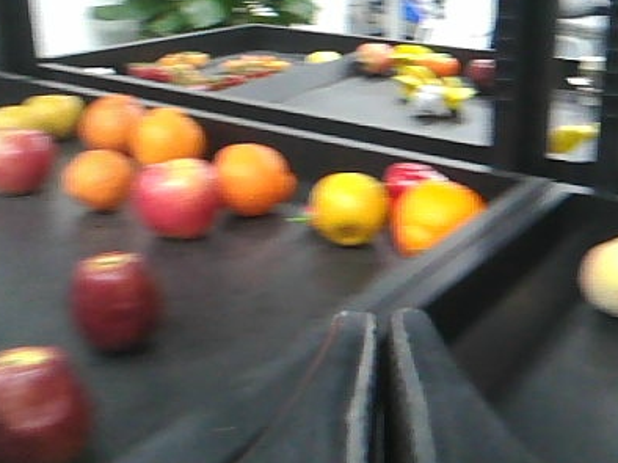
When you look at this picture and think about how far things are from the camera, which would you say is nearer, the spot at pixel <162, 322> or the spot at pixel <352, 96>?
the spot at pixel <162, 322>
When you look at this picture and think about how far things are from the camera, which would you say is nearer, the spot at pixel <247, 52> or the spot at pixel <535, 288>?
the spot at pixel <535, 288>
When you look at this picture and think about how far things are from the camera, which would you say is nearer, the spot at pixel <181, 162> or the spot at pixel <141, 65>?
the spot at pixel <181, 162>
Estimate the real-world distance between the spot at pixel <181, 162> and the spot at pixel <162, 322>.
9.7 in
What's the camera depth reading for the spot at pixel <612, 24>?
31.8 in
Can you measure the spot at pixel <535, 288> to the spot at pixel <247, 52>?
59.5 in
